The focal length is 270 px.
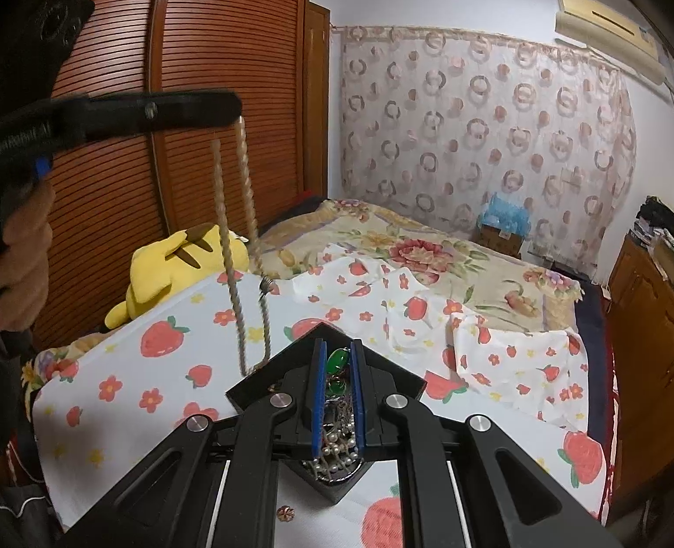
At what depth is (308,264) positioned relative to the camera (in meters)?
0.98

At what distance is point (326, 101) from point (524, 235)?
5.928 feet

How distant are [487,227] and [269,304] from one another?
5.287 feet

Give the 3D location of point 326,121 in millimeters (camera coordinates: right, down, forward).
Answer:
(-91, -1271, 1986)

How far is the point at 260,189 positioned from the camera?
1110 millimetres

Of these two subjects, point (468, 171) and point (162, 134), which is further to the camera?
point (468, 171)

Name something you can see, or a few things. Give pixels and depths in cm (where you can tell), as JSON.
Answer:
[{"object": "jewelry tray", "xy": [327, 337]}, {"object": "bed sheet", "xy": [515, 350], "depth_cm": 60.5}, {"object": "plush toy", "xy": [173, 267], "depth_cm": 61.8}, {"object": "strawberry-print sheet", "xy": [173, 337], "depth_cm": 33.0}, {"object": "wardrobe", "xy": [187, 52]}, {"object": "black square tray", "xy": [405, 380], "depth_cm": 22.5}]

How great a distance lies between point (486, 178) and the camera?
63.14 inches

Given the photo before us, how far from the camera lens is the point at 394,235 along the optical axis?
1242 mm

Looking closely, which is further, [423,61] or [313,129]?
[313,129]

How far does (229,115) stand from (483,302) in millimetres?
953

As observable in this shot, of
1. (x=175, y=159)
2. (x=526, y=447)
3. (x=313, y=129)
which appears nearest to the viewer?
(x=526, y=447)

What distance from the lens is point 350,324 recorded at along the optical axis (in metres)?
0.64

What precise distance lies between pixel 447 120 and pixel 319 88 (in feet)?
3.30

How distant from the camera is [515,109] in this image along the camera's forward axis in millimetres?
1234

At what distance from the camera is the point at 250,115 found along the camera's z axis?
91.9 cm

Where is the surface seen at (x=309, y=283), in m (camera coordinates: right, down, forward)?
(-0.085, 0.028, 0.824)

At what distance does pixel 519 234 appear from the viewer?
143.9 cm
